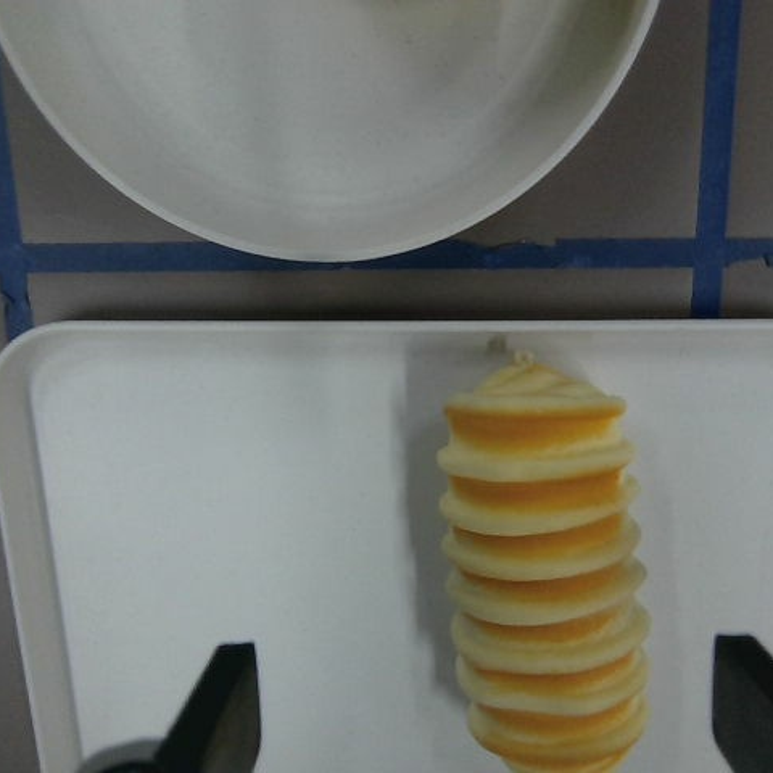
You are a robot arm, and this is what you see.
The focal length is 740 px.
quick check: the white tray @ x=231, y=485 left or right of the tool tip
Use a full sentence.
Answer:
To reach the white tray @ x=231, y=485, the hand has to go left.
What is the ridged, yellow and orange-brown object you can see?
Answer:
It looks like a spiral-shaped bread or pastry, possibly a toy one.
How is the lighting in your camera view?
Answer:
The lighting is rather dim, with soft shadows.
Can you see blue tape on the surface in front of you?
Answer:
Yes, blue tape is visible.
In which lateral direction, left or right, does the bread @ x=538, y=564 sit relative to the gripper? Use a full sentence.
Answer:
Aligning the TCP with the bread @ x=538, y=564 requires a shift to the right.
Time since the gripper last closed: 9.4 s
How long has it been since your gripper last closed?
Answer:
It has been 9.4 seconds since my gripper last closed.
